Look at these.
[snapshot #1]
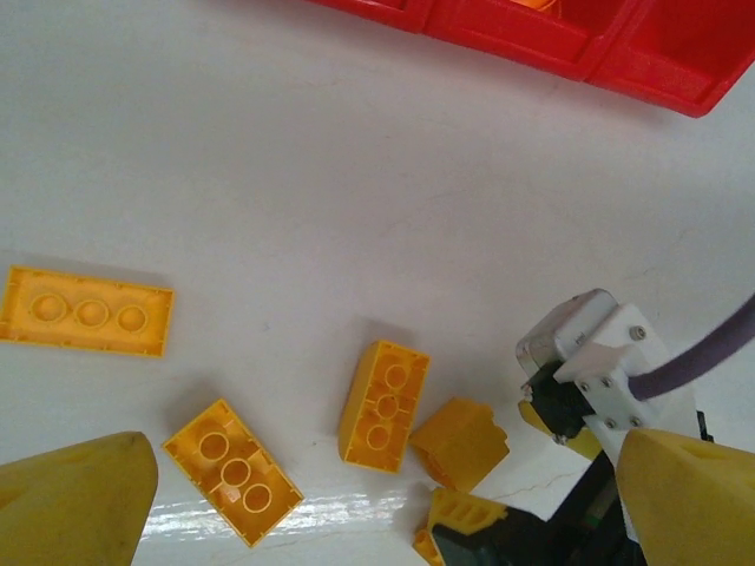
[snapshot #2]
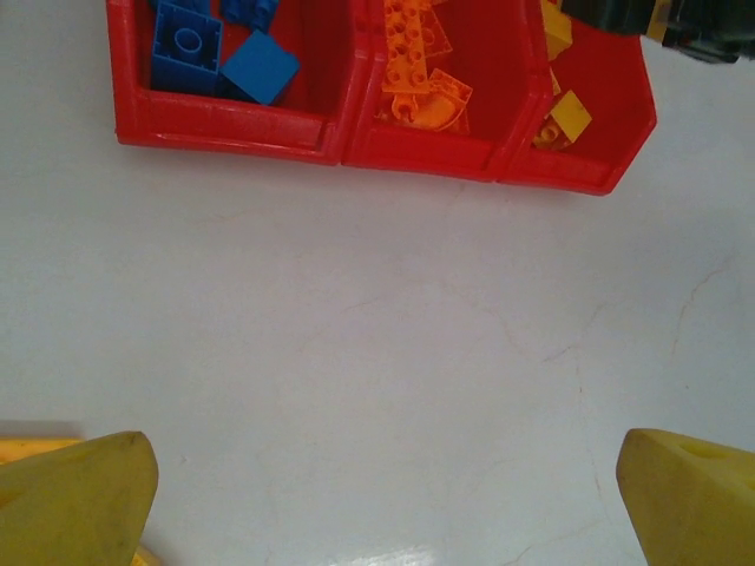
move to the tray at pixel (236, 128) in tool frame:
Left 7.8 cm, up 4.0 cm, forward 18.5 cm
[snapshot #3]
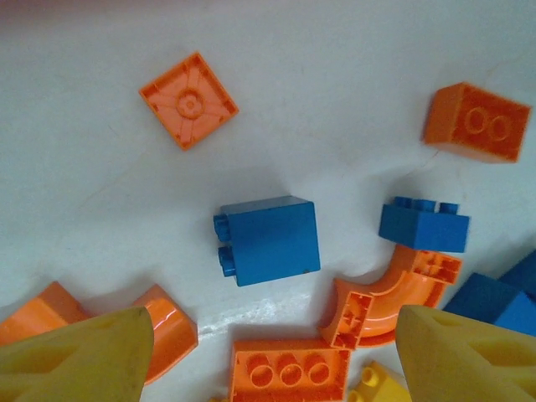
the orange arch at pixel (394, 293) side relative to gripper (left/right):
Right
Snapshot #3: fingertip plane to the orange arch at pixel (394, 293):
7.3 cm
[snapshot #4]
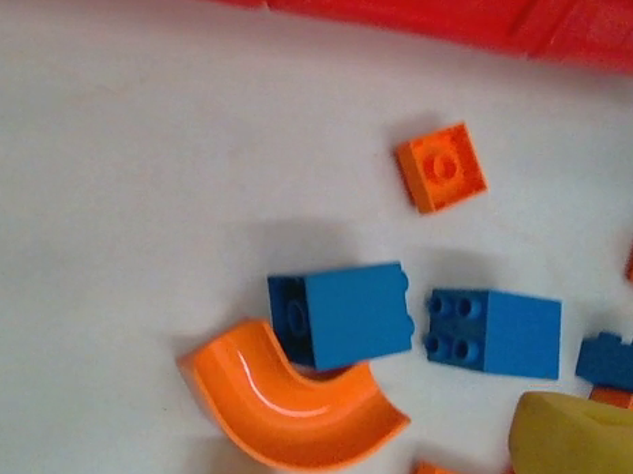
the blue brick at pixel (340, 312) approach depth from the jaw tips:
7.8 cm
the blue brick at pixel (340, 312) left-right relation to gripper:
Right
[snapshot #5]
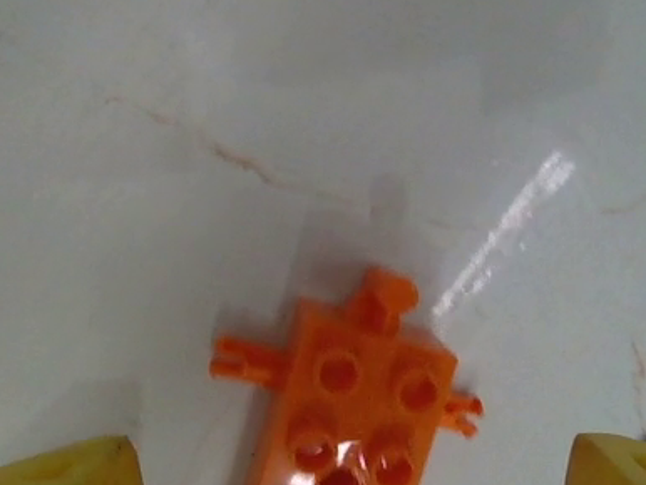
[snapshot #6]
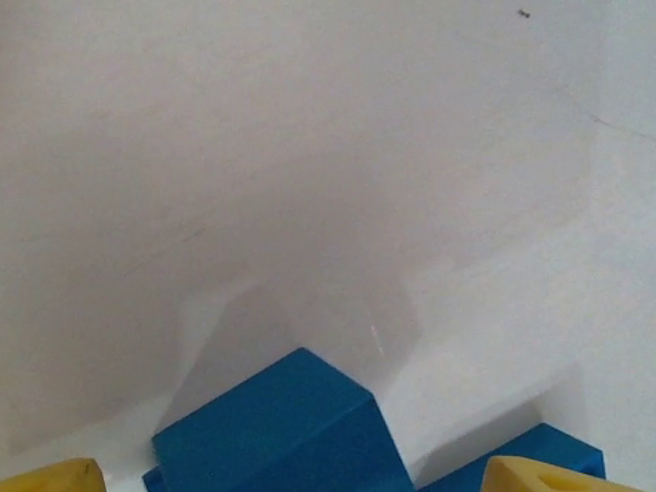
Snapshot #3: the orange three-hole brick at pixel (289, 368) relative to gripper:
Right 0.9 cm, down 8.5 cm, forward 5.0 cm
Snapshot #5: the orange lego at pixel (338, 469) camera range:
12.8 cm
